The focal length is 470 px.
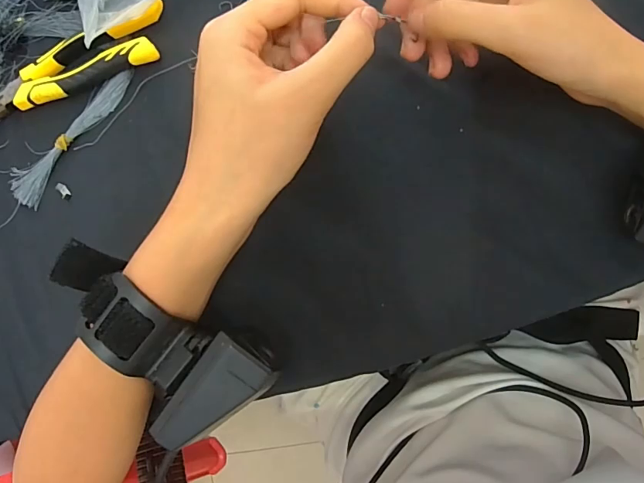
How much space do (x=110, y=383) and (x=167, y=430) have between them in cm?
3.6

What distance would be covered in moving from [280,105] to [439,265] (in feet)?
0.350

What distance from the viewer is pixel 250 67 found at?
0.178m

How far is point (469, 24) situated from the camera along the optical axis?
0.568 ft

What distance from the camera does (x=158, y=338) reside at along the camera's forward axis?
19.6 centimetres

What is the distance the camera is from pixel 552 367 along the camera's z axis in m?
0.352

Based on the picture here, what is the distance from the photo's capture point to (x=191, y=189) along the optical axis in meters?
0.183

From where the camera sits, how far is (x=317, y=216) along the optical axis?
0.793 feet

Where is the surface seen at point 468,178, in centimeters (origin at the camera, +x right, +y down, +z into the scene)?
(7.3, -3.2, 22.9)

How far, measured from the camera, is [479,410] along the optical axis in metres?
0.339

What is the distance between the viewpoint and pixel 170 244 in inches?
7.26

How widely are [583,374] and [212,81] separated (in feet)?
1.189

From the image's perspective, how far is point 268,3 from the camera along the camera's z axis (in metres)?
0.184

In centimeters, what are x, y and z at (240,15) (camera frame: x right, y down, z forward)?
(-3.4, -9.6, 18.2)

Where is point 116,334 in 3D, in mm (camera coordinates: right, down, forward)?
(-87, 39, 184)
